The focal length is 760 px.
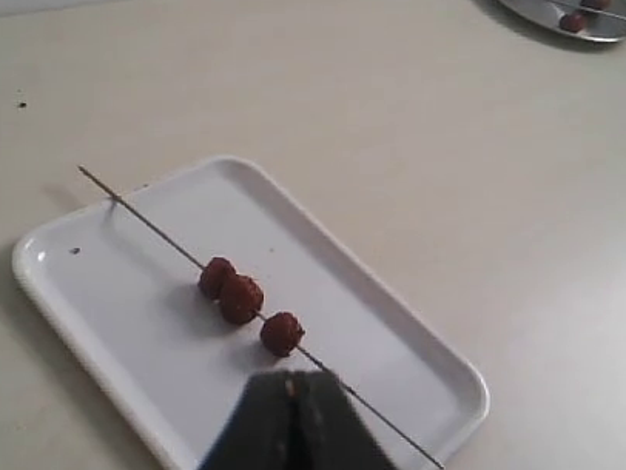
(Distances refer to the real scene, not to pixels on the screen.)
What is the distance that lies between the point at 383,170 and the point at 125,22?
258mm

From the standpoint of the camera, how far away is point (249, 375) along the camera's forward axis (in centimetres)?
43.8

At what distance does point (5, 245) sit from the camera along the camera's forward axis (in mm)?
454

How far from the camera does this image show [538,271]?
0.570 m

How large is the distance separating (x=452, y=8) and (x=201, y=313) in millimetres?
518

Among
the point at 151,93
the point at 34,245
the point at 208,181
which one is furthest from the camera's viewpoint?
the point at 151,93

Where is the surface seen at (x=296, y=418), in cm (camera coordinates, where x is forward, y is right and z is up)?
(9.9, -0.2, -2.4)

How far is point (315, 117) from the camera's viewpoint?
2.053 feet

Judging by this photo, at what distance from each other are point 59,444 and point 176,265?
0.136m

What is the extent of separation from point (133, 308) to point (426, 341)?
0.611ft

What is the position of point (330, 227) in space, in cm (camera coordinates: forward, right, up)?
(54.3, 1.3, 0.6)

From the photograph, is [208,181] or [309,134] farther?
[309,134]

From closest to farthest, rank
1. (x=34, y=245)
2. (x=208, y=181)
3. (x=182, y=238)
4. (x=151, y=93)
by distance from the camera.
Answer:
(x=34, y=245), (x=182, y=238), (x=208, y=181), (x=151, y=93)

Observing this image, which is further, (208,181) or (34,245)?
(208,181)

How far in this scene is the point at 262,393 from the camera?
10.7 centimetres

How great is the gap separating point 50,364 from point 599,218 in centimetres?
44.8

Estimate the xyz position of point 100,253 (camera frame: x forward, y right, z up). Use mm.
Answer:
(469, -132, -12)

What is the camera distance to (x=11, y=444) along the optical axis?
14.74 inches

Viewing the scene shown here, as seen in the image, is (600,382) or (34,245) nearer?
(34,245)

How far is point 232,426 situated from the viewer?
0.097 m

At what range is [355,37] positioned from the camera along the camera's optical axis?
73.2cm

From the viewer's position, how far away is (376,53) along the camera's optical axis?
2.369 feet

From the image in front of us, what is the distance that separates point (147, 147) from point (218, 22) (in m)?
0.193
